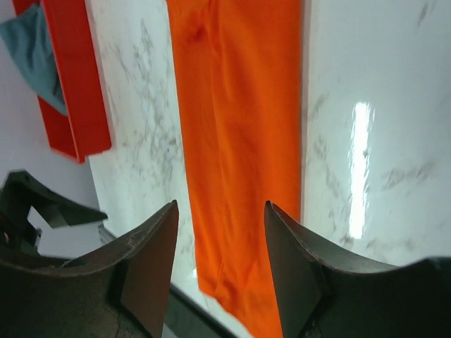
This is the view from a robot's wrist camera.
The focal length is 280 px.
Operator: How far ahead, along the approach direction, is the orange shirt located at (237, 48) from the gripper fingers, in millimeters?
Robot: I'd say 180mm.
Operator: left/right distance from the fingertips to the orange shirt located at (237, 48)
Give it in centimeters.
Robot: Just about 1.6cm to the right.
